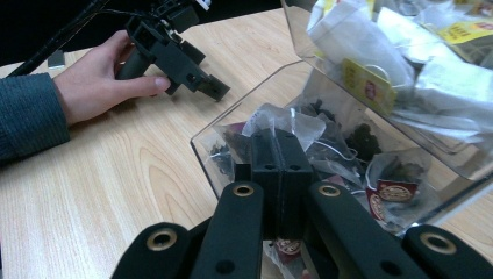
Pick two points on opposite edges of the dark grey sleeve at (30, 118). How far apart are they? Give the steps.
True size ≈ 7.5 cm
Edge pixels: (25, 75), (35, 151)
Size in pixels = sqrt((35 - 25)^2 + (151 - 75)^2) = 77 px
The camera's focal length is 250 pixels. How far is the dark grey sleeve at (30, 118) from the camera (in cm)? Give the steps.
Distance = focal length * true size / size in pixels = 250 * 7.5 / 77 = 24.4 cm
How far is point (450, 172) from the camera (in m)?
0.14
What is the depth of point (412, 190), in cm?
14.2
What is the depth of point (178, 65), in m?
0.27
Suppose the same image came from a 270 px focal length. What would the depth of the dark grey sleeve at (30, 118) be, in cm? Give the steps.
Distance = focal length * true size / size in pixels = 270 * 7.5 / 77 = 26.3 cm
